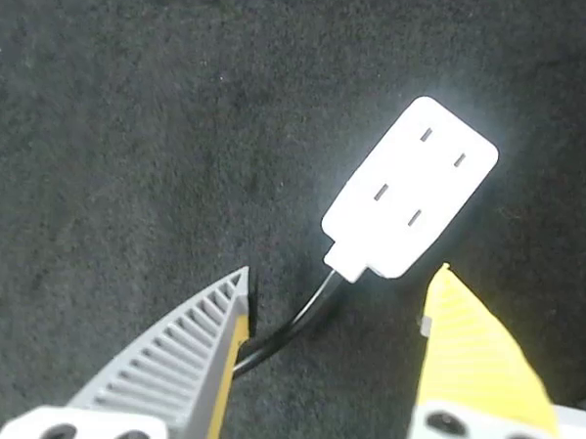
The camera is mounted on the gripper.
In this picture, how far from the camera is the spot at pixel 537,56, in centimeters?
Somewhere near 14.7 centimeters.
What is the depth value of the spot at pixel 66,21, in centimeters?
Its depth is about 15.3 centimeters.
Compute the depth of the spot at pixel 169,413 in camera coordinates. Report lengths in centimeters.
7.9 centimeters.
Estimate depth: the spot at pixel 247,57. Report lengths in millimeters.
Roughly 150 millimeters.
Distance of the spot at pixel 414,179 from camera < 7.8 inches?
yep
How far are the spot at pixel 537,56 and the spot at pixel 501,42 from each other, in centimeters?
That's roughly 1.2 centimeters.
